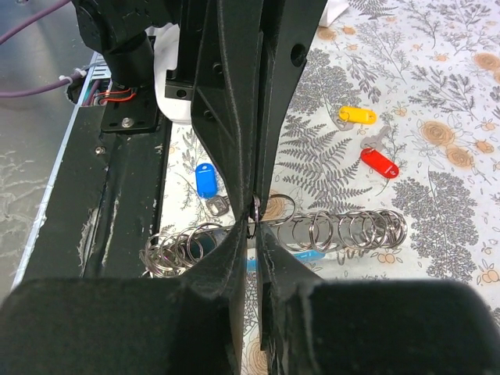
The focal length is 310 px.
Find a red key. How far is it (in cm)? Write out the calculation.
Position in the image: (370, 155)
Edges: (362, 151), (397, 175)
Size in the image = √((397 − 362)² + (175 − 151)²) = 42 px
Actual size ≈ 4.7 cm
Depth = focal length × actual size / size in the image = 310 × 4.7 / 42 = 34.7 cm
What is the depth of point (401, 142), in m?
0.370
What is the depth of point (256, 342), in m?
0.261
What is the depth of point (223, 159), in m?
0.167
